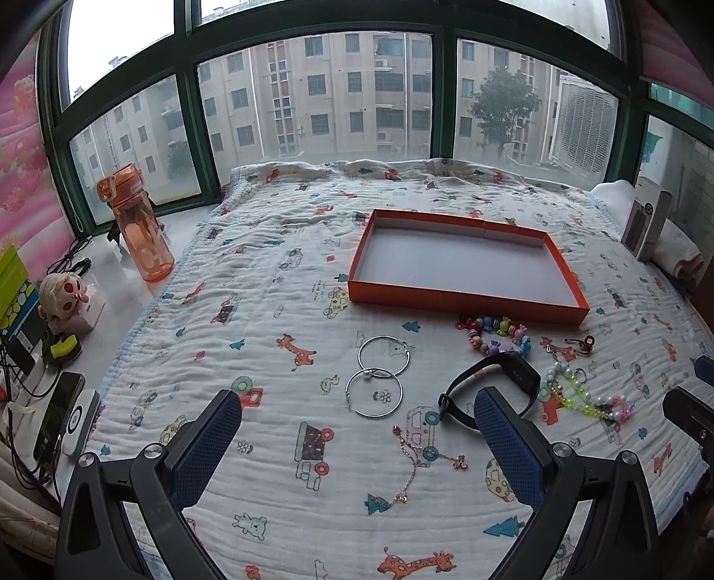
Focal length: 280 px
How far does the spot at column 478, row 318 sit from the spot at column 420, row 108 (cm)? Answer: 54.5 centimetres
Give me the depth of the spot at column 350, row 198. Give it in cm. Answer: 54.4 centimetres
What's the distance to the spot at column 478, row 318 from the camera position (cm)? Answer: 28.5 centimetres
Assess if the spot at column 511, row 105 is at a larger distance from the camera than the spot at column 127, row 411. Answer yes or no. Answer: yes
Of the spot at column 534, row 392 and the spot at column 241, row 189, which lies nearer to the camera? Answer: the spot at column 534, row 392
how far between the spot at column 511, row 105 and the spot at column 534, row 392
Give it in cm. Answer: 69.3 centimetres
